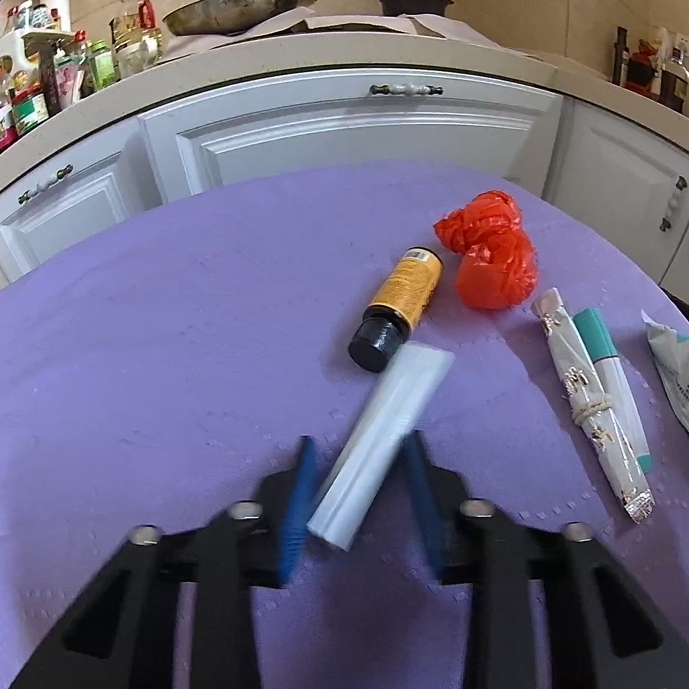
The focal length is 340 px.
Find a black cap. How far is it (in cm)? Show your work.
Location: (377, 342)
Edges: (359, 365), (390, 322)
Span in pixels = √((390 - 359)² + (365 - 322)²) = 53 px
Real span ≈ 2.2 cm
Depth = focal length × real span / span in pixels = 340 × 2.2 / 53 = 14.1 cm
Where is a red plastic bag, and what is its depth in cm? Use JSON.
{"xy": [492, 263], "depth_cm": 14.7}
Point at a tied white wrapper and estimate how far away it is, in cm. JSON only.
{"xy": [592, 400], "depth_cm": 11.8}
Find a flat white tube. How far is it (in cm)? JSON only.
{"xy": [383, 433], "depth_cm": 11.8}
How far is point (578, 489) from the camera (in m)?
0.106
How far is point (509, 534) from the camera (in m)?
0.065
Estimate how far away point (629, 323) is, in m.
0.161
